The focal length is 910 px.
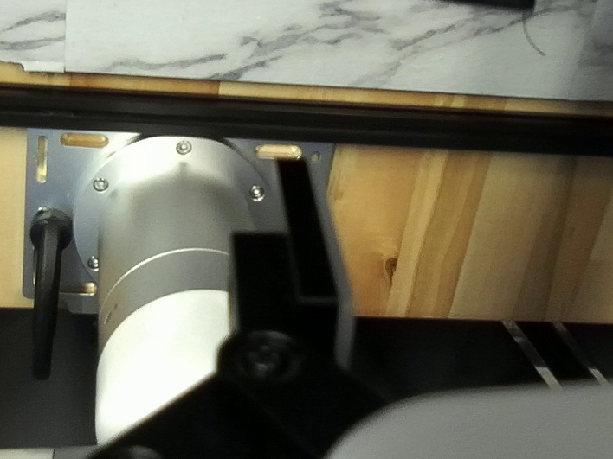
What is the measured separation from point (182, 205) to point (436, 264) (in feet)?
0.743

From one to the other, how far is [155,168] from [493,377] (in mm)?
308

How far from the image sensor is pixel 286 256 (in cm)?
12.7

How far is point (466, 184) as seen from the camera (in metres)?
0.607

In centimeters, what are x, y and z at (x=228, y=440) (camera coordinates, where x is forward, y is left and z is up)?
(10.3, 0.9, -2.3)

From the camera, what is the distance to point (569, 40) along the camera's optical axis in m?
0.563

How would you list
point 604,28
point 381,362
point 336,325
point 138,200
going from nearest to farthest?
point 336,325 → point 138,200 → point 604,28 → point 381,362

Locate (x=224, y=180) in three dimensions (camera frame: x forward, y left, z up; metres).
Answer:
(0.500, 0.046, 0.027)

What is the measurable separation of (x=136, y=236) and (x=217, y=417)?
37.2 cm

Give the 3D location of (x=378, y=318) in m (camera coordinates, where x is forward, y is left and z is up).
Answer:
(0.674, -0.050, -0.063)

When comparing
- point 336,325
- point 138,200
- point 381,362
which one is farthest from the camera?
point 381,362

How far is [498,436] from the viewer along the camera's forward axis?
0.080 m

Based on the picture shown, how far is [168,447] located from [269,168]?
45.1 cm

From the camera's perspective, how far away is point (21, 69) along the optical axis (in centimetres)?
50.0

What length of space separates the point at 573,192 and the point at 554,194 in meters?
0.013

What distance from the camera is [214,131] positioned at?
53.8cm

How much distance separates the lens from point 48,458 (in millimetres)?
313

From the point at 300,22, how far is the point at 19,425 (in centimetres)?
29.8

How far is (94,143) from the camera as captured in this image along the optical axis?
532 millimetres

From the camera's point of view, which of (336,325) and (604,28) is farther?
(604,28)

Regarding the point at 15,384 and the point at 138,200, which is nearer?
the point at 138,200

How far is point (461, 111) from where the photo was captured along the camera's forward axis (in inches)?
22.63
